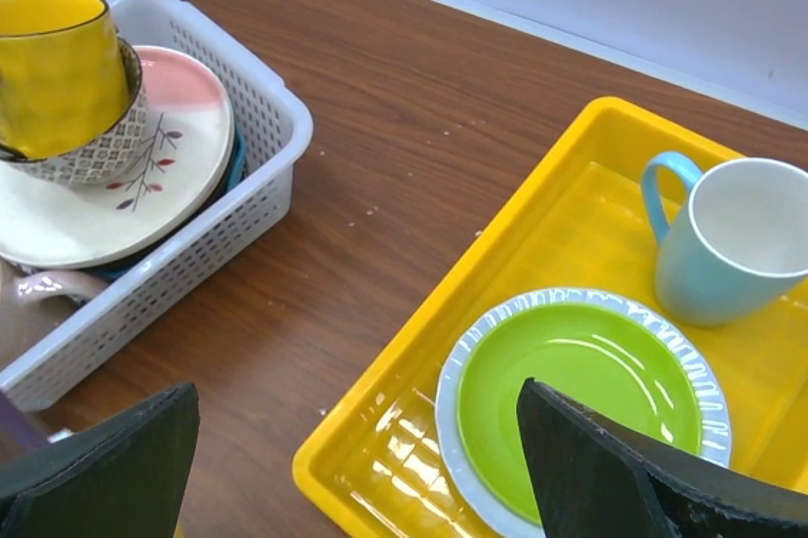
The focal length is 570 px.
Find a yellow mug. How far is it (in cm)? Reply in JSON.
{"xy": [40, 56], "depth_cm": 30.8}
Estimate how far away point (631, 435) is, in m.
0.10
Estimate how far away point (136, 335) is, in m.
0.47
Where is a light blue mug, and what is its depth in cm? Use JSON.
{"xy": [708, 285], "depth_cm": 35.0}
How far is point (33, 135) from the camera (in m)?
0.33
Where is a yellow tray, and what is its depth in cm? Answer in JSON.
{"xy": [574, 228], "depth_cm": 45.3}
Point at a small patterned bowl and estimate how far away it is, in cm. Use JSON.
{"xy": [97, 160], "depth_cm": 35.8}
